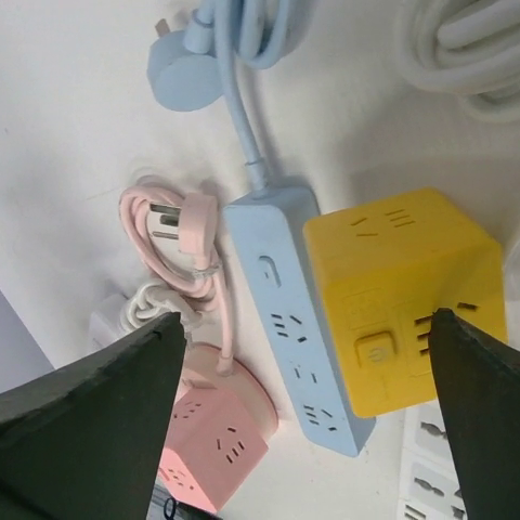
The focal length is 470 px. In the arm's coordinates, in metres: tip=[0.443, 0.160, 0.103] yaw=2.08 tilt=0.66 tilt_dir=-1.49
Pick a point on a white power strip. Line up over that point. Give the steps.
White power strip: pixel (429, 486)
Where the gripper would land: (319, 307)
Error right in the picture ≈ 0.039 m
Error up in the picture ≈ -0.147 m
Picture right, in the arm's axes = (cos(yaw), sin(yaw)) = (cos(2.08), sin(2.08)) = (-0.487, 0.873)
Picture up, in the arm's axes = (-sin(yaw), cos(yaw)) = (-0.873, -0.487)
Move = error right * picture right + error up * picture up = 0.039 * (-0.487, 0.873) + (-0.147) * (-0.873, -0.487) = (0.109, 0.106) m
Goal = tip + move = (0.443, 0.160) + (0.109, 0.106) = (0.552, 0.266) m
Distance to move = sqrt(0.109^2 + 0.106^2) = 0.152 m
Lined up before moving (within 0.02 m)? 0.152 >= 0.02, so no
